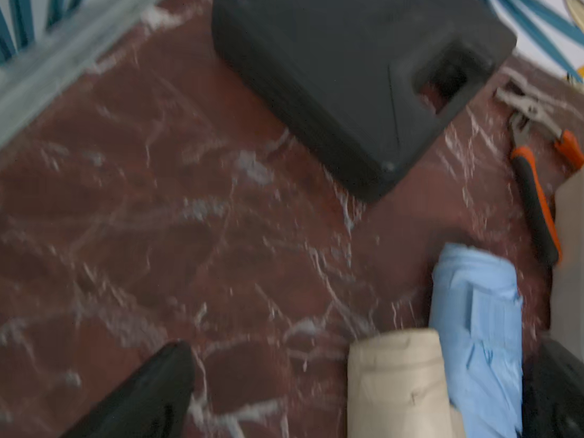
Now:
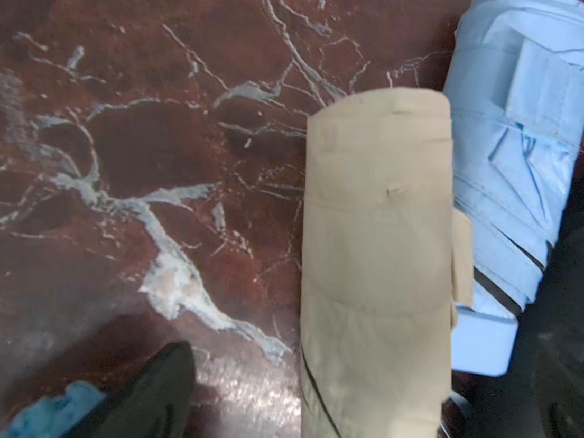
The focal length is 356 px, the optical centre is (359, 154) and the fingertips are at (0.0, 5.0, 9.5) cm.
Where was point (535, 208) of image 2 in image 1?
[502, 402]
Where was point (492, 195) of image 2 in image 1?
[472, 394]
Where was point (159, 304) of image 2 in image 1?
out of view
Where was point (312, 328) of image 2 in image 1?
out of view
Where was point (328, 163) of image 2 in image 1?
[367, 381]
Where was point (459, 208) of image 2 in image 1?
[453, 406]
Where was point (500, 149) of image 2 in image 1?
[472, 359]
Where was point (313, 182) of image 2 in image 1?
[355, 395]
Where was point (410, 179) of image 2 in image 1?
[423, 387]
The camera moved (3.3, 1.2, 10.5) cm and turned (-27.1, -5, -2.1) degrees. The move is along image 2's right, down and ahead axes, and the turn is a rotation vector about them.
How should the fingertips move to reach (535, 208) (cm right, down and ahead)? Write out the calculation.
Match in image 1: (502, 402)
Lens distortion: small, but non-square pixels can throw off triangulation
Estimated depth ≈ 14.4 cm
Right of the camera = (x - centre x) · depth / focal length = (535 - 359) · 14.4 / 356 = 7.1 cm
Down from the camera = (y - centre y) · depth / focal length = (208 - 154) · 14.4 / 356 = 2.2 cm
From the fingertips = (right, down, depth) - fingertips = (7.1, 2.2, 14.4) - (0.0, 5.0, 9.5) = (7.1, -2.8, 4.9) cm
Between the fingers? no
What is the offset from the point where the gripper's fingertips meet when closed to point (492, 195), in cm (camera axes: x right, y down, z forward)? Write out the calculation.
Match in image 1: (472, 394)
Lens distortion: small, but non-square pixels can throw off triangulation
Estimated depth ≈ 13.7 cm
Right of the camera = (x - centre x) · depth / focal length = (492 - 359) · 13.7 / 356 = 5.1 cm
Down from the camera = (y - centre y) · depth / focal length = (195 - 154) · 13.7 / 356 = 1.6 cm
From the fingertips = (right, down, depth) - fingertips = (5.1, 1.6, 13.7) - (0.0, 5.0, 9.5) = (5.1, -3.4, 4.2) cm
Between the fingers? no
